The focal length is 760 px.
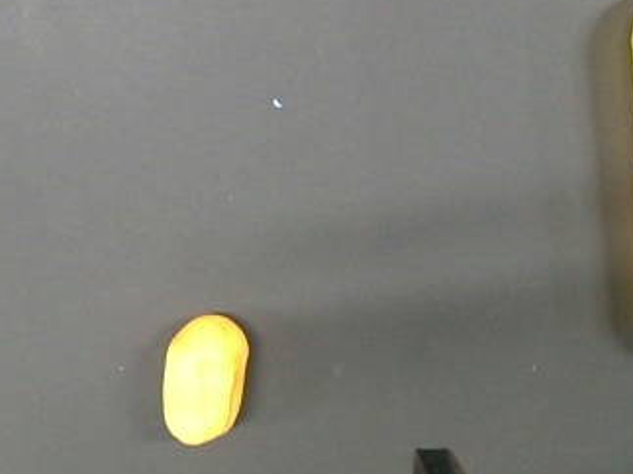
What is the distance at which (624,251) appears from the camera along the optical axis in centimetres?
57.4

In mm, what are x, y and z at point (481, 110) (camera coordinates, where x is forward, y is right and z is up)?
(541, 114, 89)

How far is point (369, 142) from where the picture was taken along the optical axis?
53.9 cm

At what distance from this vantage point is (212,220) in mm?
540

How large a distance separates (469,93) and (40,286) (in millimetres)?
335

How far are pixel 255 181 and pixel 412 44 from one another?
14.4 centimetres

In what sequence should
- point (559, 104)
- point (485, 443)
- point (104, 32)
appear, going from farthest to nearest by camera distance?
point (485, 443) → point (559, 104) → point (104, 32)

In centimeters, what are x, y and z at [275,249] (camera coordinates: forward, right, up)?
(54.9, -3.0, -0.9)

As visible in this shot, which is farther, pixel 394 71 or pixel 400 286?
pixel 400 286

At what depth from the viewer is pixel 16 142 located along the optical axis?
0.513m

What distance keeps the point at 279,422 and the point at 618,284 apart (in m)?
0.270

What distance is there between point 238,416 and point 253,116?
0.225 metres

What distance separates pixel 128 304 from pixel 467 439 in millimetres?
277

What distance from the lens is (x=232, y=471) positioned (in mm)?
584

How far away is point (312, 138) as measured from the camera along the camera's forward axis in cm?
53.4

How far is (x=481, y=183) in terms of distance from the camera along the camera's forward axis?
1.814 ft

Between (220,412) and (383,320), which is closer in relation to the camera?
(220,412)

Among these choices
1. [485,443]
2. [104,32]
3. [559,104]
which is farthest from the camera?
[485,443]

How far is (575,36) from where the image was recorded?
1.759 ft

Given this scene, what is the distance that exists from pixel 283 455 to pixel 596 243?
0.280 metres

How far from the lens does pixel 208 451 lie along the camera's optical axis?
22.78 inches

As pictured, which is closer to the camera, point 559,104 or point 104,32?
point 104,32

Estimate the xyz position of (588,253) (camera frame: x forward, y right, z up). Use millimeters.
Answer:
(572, 196, -12)
